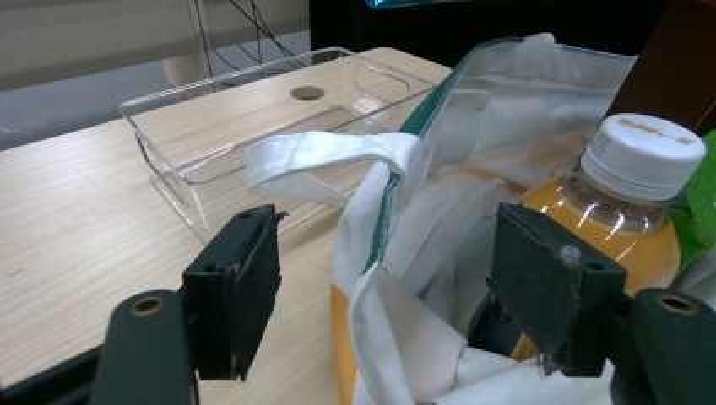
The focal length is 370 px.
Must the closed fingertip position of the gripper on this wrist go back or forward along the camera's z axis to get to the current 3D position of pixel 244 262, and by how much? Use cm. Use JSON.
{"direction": "back", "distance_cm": 3.9}

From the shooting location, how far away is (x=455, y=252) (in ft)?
0.950

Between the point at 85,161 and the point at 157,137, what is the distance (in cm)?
7.4

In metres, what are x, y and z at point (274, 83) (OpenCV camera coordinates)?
(-0.122, -0.176, 0.544)

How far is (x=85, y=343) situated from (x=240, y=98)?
358 mm

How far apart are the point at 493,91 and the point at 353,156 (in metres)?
0.167

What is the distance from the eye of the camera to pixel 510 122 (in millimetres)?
284

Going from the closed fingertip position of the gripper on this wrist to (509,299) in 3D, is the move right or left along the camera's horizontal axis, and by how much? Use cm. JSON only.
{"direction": "right", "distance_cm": 2.7}

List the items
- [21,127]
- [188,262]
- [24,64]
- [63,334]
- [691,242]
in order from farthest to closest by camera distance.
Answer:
[21,127], [24,64], [188,262], [63,334], [691,242]

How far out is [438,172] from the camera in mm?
323

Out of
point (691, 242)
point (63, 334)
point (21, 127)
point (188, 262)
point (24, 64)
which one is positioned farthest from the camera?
point (21, 127)

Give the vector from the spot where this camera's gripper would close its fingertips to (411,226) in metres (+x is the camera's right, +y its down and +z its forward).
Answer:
(0.034, 0.014, 0.190)

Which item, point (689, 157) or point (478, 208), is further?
point (478, 208)

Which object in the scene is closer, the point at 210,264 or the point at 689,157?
the point at 210,264

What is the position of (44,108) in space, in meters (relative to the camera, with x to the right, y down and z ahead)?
(-1.535, -0.458, 1.785)

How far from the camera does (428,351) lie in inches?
7.44

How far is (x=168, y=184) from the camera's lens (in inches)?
13.29

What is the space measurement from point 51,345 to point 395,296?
0.711 feet

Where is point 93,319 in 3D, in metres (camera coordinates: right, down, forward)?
(-0.175, 0.079, 0.241)

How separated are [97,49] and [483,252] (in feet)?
5.188

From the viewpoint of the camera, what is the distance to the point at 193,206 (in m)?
0.263

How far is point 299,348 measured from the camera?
9.13 inches

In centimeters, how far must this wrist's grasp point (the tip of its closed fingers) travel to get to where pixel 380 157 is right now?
4.3

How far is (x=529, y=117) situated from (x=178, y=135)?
367mm

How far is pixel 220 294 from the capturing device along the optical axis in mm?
66

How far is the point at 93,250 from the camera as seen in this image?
0.939 feet

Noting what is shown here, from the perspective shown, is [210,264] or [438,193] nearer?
[210,264]
